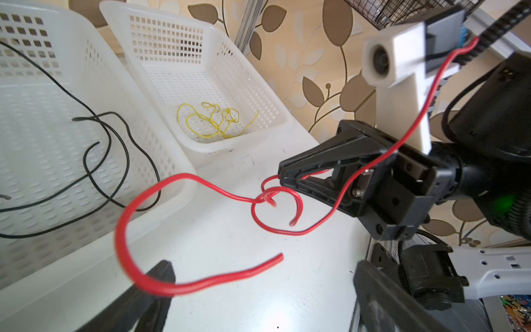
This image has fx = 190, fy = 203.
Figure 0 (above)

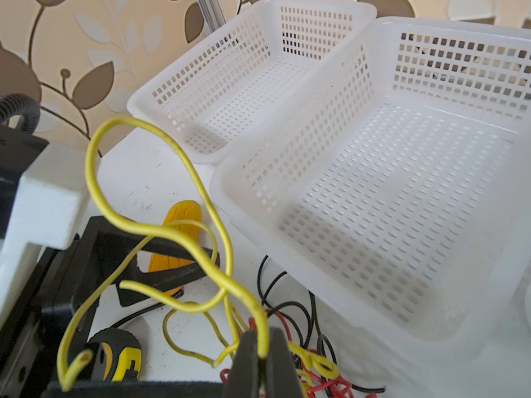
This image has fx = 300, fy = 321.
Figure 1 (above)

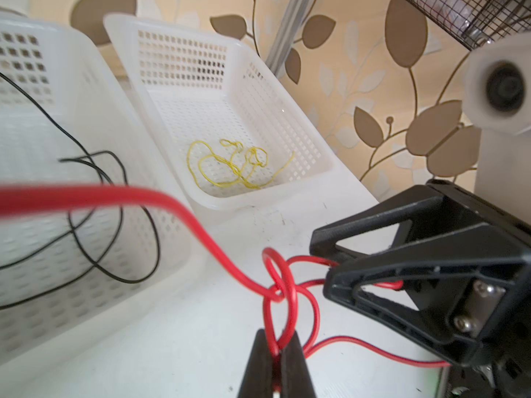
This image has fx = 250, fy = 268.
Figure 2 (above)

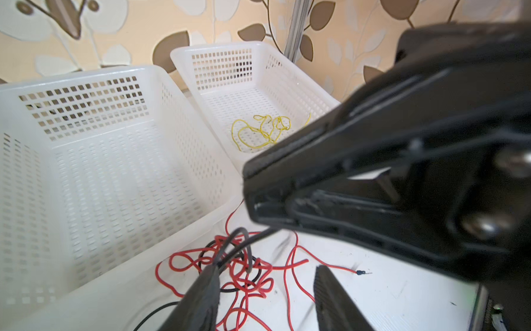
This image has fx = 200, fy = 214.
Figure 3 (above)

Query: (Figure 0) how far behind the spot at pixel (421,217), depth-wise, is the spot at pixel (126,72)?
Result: 5.1 inches
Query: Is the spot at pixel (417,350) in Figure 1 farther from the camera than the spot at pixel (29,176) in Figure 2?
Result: no
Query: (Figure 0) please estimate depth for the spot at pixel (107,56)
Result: 10.5 inches
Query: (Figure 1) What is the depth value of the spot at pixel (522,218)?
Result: 8.6 inches
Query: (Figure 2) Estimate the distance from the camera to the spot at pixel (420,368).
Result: 14.4 inches
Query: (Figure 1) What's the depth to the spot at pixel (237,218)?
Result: 11.3 inches
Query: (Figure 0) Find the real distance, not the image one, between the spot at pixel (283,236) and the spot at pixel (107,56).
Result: 15.6 inches
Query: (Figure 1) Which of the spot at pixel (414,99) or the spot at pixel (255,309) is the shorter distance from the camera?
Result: the spot at pixel (255,309)
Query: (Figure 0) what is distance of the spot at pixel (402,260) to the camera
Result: 13.8 inches
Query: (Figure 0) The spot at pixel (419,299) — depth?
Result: 12.1 inches
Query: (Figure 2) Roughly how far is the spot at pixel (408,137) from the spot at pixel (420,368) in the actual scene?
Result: 17.4 inches
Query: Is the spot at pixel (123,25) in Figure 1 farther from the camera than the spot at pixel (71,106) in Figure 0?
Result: yes
